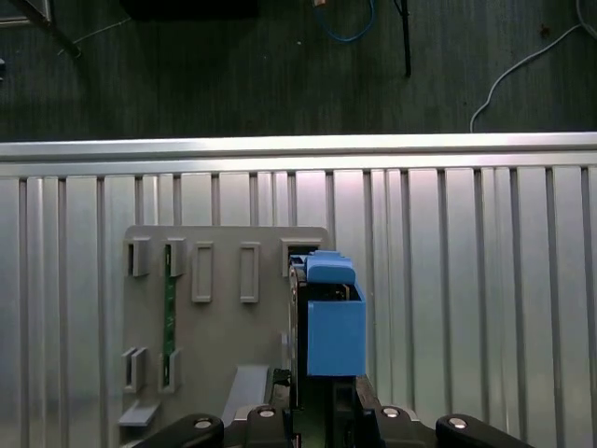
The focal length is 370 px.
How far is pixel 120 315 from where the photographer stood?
0.376m

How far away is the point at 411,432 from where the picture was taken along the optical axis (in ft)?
0.328

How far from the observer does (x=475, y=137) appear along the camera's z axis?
0.392 metres

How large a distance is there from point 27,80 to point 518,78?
5.422 feet

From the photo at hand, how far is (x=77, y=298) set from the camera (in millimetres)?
375

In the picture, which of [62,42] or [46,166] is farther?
[62,42]

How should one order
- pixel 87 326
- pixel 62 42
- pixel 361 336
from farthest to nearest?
pixel 62 42 → pixel 87 326 → pixel 361 336

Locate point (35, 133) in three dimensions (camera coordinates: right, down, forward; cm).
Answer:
(-86.2, -31.0, 119.5)

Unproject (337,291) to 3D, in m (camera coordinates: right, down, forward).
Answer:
(0.013, 0.022, 0.127)

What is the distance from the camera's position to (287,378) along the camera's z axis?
0.453ft

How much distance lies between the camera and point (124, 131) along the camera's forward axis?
1202 millimetres

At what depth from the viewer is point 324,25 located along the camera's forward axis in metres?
1.240

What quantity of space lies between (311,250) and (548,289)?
260 mm

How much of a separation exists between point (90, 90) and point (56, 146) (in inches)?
39.62

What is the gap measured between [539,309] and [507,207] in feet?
0.375

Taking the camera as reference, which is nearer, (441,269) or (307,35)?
(441,269)

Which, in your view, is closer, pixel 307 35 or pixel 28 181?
pixel 28 181

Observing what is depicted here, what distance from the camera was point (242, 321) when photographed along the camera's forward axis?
0.373m

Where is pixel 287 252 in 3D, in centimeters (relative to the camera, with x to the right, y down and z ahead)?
(-1.1, 2.4, 36.6)

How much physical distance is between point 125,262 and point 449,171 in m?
0.341

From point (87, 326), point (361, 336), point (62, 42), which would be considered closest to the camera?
point (361, 336)

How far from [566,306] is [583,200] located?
4.61 inches

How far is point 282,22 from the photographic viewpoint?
1234 millimetres
